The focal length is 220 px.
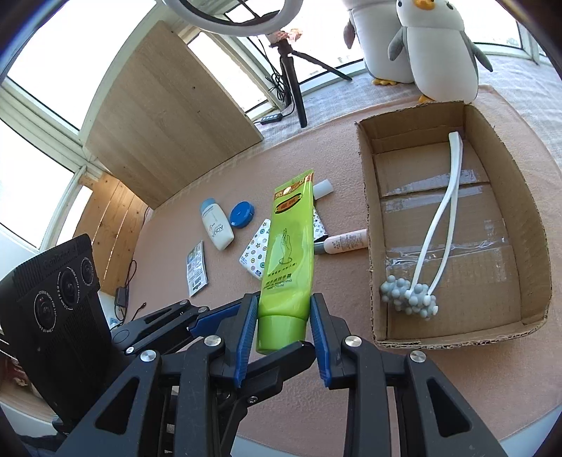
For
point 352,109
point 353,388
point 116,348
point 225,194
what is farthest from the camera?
point 225,194

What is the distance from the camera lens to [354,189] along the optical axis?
275 millimetres

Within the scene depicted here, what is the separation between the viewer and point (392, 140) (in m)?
0.242

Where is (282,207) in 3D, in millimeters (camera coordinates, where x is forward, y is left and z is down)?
(173, 0, -29)

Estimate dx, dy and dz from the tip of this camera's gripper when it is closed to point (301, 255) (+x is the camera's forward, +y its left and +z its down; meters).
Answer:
(0.002, -0.010, -0.029)

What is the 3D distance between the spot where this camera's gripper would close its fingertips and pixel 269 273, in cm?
2.1

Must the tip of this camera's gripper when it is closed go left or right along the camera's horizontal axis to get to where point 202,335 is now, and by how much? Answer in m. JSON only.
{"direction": "left", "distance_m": 0.055}

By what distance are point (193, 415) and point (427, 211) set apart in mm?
262

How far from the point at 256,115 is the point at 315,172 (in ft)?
1.115

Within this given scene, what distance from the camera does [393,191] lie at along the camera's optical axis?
235 millimetres

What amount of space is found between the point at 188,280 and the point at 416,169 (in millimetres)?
430

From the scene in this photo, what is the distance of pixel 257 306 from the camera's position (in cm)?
12.0

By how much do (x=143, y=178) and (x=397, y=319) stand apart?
30.59 inches

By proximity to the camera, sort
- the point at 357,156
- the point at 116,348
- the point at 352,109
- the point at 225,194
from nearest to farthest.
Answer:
the point at 116,348 → the point at 357,156 → the point at 352,109 → the point at 225,194

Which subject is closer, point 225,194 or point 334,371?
point 334,371

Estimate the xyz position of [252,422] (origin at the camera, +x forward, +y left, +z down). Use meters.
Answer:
(0.215, 0.039, 0.238)

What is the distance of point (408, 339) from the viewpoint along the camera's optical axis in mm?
168

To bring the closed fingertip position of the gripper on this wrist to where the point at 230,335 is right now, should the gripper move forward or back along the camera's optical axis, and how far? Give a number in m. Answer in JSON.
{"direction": "back", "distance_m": 0.046}

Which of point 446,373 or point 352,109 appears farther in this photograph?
point 352,109

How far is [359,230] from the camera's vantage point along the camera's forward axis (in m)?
0.229

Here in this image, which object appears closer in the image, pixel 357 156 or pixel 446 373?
pixel 446 373

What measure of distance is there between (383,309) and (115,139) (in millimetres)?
780

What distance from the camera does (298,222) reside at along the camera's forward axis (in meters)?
0.151

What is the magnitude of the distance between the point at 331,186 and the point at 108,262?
0.795m

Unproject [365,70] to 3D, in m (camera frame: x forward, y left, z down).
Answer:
(0.369, -0.200, -0.418)

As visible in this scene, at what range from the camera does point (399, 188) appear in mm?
231

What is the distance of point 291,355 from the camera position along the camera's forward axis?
0.297 feet
